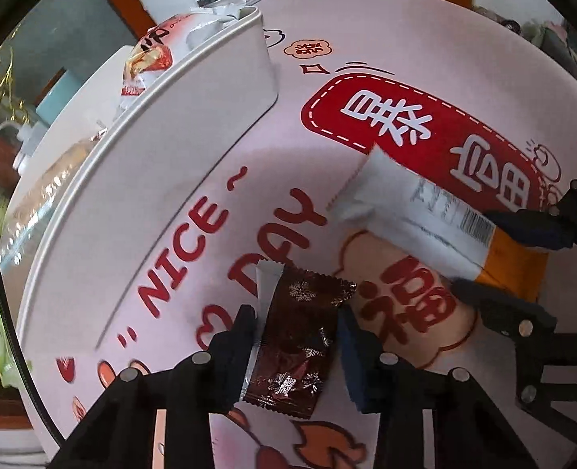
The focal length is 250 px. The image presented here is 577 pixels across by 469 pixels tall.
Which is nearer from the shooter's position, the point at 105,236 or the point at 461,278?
the point at 461,278

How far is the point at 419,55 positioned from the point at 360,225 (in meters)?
0.219

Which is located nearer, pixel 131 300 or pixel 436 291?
pixel 436 291

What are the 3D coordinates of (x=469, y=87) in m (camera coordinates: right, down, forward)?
(0.173, -0.146, 0.159)

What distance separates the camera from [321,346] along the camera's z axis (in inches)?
4.36

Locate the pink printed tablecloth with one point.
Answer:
(434, 45)

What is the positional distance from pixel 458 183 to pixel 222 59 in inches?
6.59

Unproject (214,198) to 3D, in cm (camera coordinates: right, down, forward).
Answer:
(-5.2, -2.6, 16.9)

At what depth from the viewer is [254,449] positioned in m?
0.105

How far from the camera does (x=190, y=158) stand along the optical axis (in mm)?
152

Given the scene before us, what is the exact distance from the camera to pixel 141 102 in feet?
0.320

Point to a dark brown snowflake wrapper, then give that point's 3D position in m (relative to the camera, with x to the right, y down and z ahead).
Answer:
[297, 339], at (0.004, 0.051, 0.112)

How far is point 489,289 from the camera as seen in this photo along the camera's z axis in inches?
3.28

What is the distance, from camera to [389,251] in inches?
5.11

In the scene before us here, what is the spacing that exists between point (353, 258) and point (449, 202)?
6.1cm

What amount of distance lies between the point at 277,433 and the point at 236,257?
110 millimetres

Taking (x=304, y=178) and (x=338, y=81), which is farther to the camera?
(x=338, y=81)

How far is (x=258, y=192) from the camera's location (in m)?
0.162

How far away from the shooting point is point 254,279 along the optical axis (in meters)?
0.142
